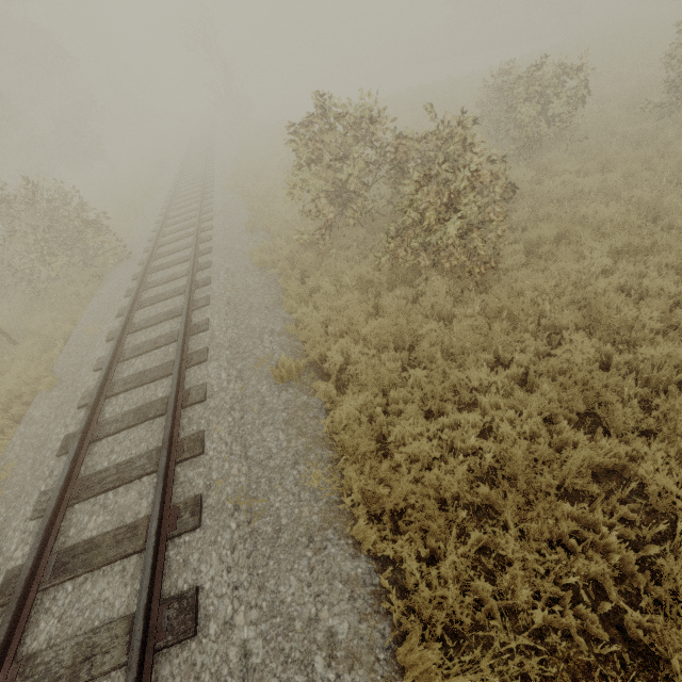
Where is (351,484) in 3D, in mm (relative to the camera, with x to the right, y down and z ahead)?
(126, 1783, 4242)

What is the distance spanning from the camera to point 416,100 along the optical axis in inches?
846

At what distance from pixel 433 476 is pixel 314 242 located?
731cm

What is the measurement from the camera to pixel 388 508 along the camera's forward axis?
3928 millimetres

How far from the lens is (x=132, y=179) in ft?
81.0

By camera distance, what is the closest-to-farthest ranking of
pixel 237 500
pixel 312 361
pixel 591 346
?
pixel 237 500
pixel 591 346
pixel 312 361

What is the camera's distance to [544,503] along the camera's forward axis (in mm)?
3572

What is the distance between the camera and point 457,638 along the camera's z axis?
3.34 m

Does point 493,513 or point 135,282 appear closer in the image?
point 493,513

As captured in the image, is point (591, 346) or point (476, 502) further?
point (591, 346)

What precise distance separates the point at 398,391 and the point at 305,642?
3.13m

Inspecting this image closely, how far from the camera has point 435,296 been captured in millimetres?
6504

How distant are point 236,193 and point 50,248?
7.55 meters

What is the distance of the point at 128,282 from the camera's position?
33.3 feet

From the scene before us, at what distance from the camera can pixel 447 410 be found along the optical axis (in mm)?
5078

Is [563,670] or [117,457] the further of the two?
[117,457]

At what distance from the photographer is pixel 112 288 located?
1055 centimetres

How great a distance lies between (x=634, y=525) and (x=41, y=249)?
14.4 metres

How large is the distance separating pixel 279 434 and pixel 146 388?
3.00 metres

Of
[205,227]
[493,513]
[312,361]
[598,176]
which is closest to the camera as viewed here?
[493,513]

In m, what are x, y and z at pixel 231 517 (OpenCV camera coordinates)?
(-1.32, 2.14, 4.13)
